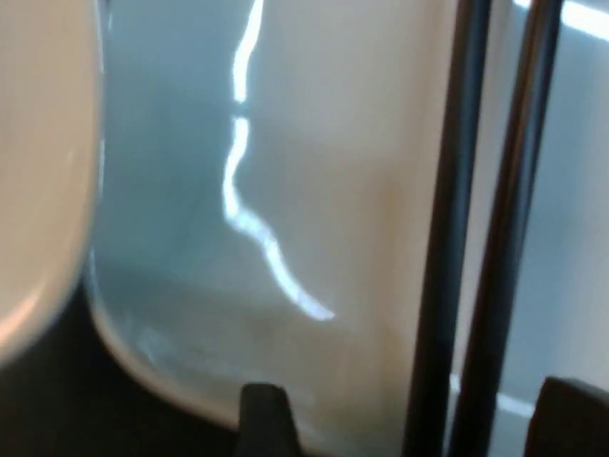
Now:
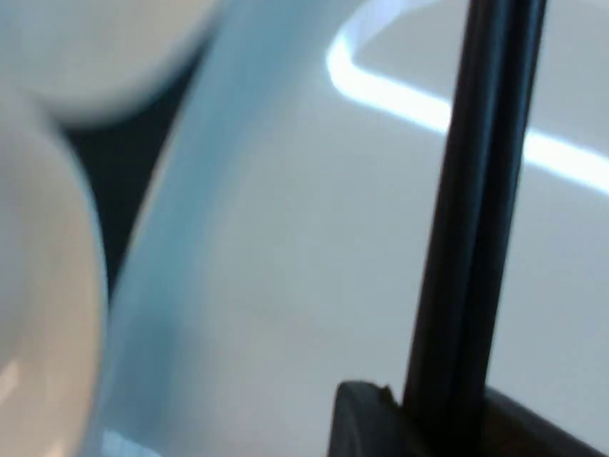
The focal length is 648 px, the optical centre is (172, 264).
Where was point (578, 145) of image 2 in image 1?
out of view
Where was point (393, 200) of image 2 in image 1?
out of view
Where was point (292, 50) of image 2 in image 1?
out of view
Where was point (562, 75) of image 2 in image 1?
out of view
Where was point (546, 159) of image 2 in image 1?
out of view
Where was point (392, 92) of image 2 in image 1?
out of view
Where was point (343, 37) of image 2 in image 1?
out of view
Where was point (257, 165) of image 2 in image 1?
out of view
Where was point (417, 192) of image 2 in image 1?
out of view
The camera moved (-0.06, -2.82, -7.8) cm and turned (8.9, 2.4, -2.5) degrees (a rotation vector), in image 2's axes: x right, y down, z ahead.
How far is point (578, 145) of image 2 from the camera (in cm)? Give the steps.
Match in image 1: out of view, so can't triangulate
Depth ≈ 21.4 cm
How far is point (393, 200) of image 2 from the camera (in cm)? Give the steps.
Match in image 1: out of view, so can't triangulate
Depth ≈ 21.9 cm
